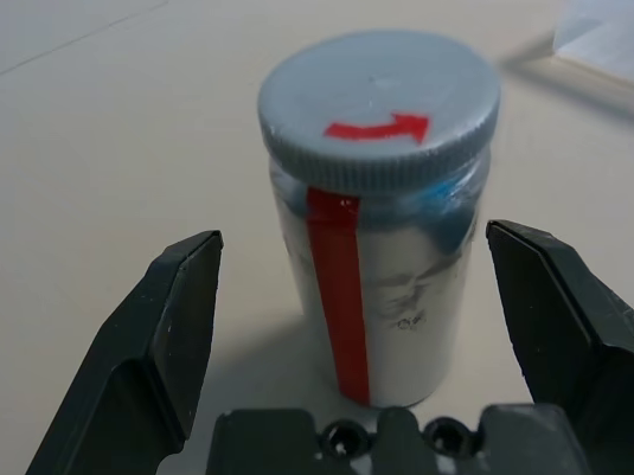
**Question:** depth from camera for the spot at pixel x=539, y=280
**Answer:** Approximately 3.7 inches.

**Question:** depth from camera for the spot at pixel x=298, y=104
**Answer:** Approximately 3.7 inches.

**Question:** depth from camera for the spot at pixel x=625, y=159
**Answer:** Approximately 9.3 inches.

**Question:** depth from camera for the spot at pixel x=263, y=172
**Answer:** Approximately 9.9 inches.

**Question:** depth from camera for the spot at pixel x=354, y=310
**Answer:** Approximately 4.7 inches.

